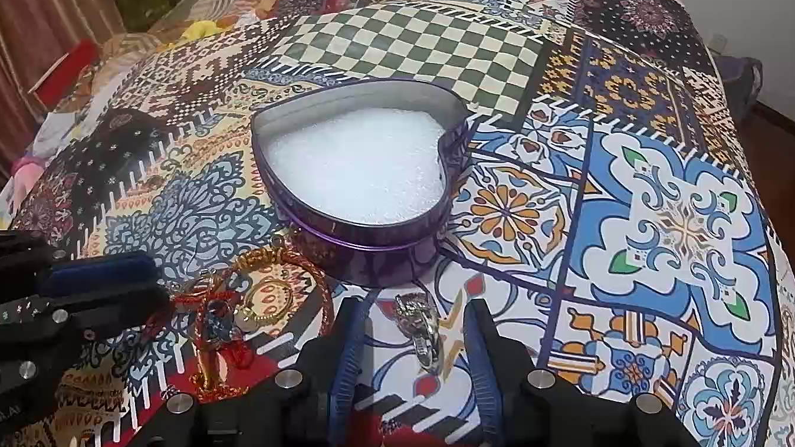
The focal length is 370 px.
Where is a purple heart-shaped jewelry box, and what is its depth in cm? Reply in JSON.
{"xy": [366, 255], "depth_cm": 12.5}
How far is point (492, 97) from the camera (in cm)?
21.5
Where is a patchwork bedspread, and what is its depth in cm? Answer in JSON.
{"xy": [612, 231], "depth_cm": 15.7}
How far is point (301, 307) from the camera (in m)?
0.129
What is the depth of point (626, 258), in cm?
14.8
